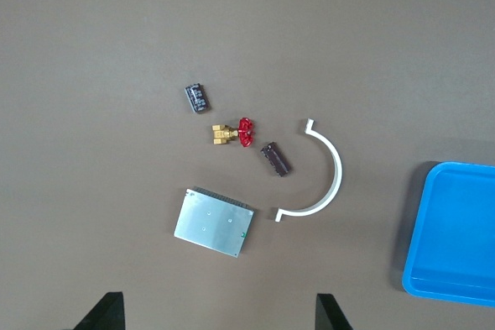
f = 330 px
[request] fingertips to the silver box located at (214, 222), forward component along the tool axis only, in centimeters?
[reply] Approx. 44.5 centimeters.
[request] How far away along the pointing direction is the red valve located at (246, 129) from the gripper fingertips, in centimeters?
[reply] Approx. 41.8 centimeters.
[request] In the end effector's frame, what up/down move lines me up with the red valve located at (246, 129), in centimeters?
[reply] Up: 12.8 centimeters.
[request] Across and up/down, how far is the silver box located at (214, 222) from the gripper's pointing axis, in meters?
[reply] Left: 0.039 meters / down: 0.040 meters.
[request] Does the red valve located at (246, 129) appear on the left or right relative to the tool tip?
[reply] Right.
